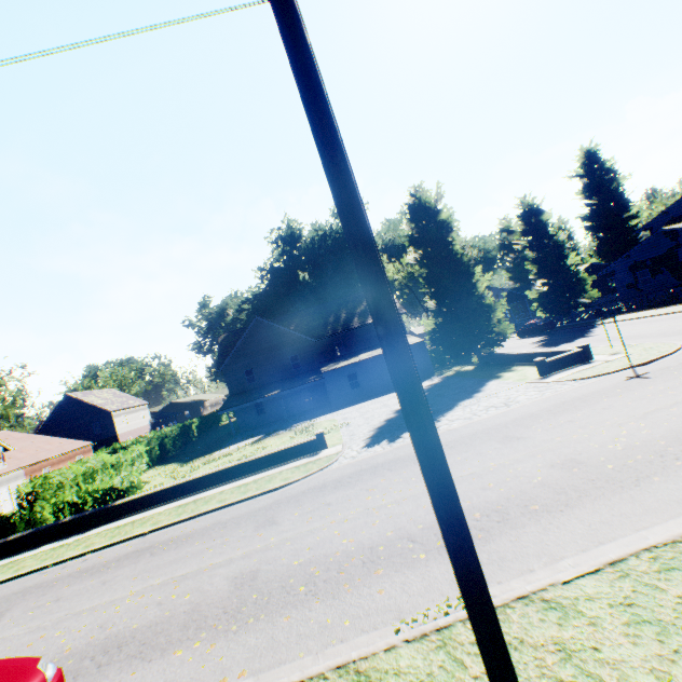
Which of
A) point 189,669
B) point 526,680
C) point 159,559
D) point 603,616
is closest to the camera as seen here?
point 526,680

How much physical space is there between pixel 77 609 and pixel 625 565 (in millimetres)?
12049

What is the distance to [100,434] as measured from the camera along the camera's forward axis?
4974cm

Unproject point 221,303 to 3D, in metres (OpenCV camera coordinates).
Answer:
(-27.66, -8.61, 79.83)

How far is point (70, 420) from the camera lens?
163 feet

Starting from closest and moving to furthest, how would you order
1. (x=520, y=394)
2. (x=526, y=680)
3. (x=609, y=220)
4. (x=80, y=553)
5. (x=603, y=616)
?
(x=526, y=680)
(x=603, y=616)
(x=80, y=553)
(x=520, y=394)
(x=609, y=220)

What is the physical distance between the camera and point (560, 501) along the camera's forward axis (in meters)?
6.99

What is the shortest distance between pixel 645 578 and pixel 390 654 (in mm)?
3516

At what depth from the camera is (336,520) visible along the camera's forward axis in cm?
919

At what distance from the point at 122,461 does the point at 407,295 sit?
62516 mm

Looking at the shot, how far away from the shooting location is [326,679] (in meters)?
4.55

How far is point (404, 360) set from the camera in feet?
8.64

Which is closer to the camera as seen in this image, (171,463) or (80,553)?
(80,553)

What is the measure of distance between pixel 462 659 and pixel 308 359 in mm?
33439

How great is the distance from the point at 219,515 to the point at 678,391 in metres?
15.7

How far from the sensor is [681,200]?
37.8 m

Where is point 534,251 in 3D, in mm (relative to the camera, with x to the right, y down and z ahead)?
(22306, -10259, 39899)

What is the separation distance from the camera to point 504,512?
23.7 feet

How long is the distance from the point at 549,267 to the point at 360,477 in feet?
126

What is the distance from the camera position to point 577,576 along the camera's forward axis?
492 cm

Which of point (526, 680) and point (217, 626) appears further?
point (217, 626)

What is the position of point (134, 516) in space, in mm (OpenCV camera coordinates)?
(-9426, 7992, 15698)

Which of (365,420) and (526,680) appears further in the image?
(365,420)
